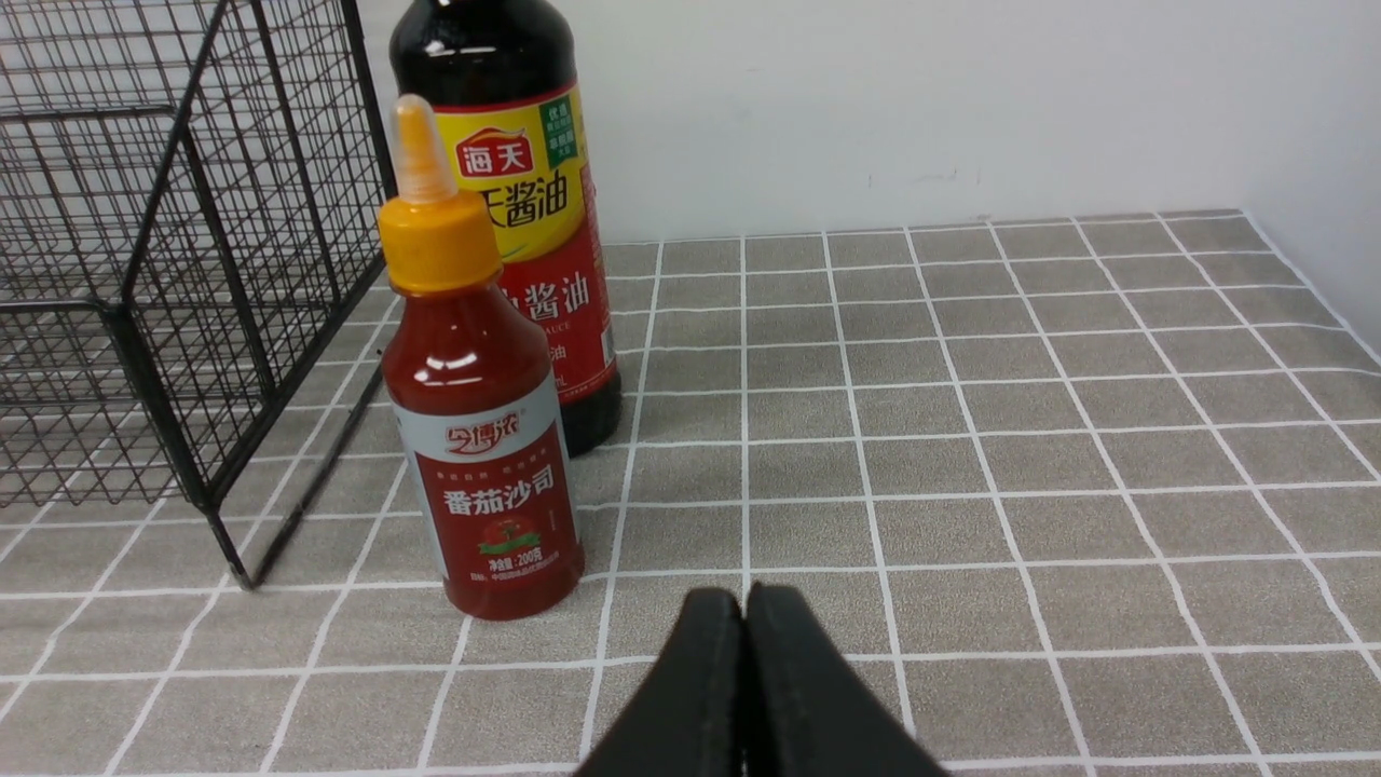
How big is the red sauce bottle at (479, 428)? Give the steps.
Actual size ≈ 17.5 cm
Endpoints: (411, 95), (518, 617)
Size in pixels = √((518 − 411)² + (617 − 95)²) = 533 px
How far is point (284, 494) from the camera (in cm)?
41.5
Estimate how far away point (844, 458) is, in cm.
41.0
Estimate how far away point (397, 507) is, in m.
0.401
